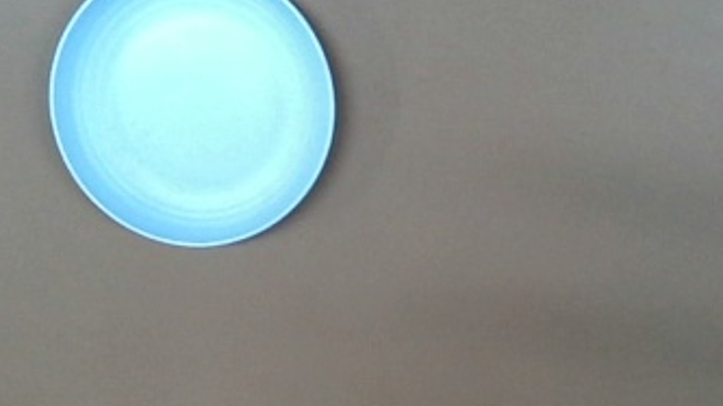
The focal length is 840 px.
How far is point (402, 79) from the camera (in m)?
0.60
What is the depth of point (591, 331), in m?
0.64
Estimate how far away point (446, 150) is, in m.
0.61
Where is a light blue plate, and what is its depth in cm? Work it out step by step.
Pixel: (192, 87)
Endpoints: (51, 103), (333, 103)
Size in the image = 333 - 51 = 282 px
Physical size ≈ 19.7 cm
Distance = focal length × physical size / size in the image = 840 × 19.7 / 282 = 58.7 cm
